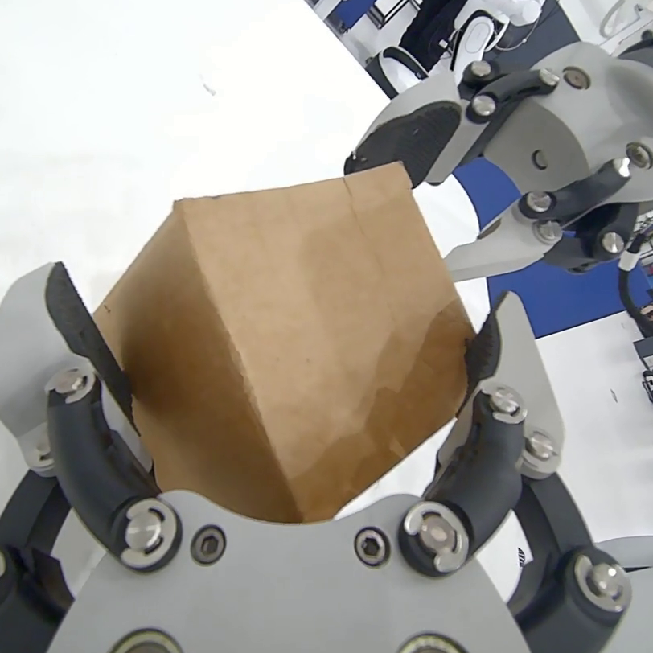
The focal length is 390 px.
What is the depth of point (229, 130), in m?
0.25
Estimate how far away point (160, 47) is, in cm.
24.1
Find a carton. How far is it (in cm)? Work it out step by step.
Position in the image: (286, 342)
Opposite edges: (233, 195), (352, 499)
Size in the image = √((352 − 233)² + (499 − 195)²) = 326 px
Actual size ≈ 7.8 cm
Depth = focal length × actual size ÷ size in the image = 390 × 7.8 ÷ 326 = 9.3 cm
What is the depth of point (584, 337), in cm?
386.7
